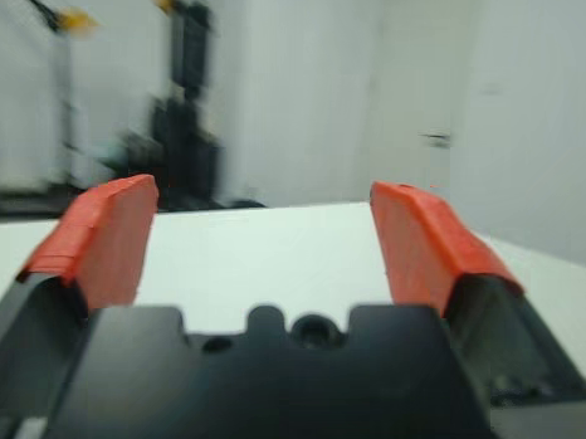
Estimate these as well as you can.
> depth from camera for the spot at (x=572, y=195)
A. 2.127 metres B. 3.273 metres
A
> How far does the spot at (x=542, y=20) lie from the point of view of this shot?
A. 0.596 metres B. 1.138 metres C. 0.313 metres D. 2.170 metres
D
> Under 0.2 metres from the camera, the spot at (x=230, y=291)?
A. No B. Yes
A
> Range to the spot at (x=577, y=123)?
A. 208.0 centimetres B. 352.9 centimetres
A
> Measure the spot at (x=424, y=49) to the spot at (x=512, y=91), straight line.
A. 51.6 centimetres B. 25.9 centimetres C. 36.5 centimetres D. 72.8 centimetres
D
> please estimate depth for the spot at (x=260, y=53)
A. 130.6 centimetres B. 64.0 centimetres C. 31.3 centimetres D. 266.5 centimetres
D
